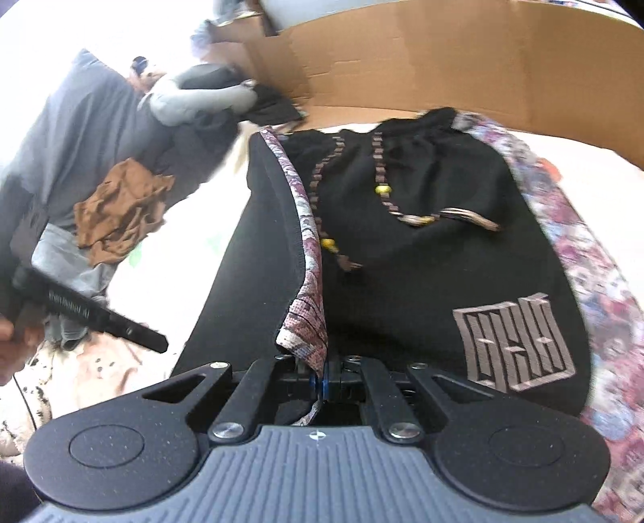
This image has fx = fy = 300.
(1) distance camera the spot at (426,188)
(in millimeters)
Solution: 318 mm
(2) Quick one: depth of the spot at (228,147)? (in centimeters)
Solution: 53.3 cm
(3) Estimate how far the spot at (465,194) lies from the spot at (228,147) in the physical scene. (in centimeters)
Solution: 44.8 cm
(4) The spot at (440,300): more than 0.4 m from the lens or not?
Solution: no
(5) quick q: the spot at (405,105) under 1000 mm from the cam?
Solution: yes
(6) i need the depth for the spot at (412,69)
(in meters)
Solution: 0.403 m
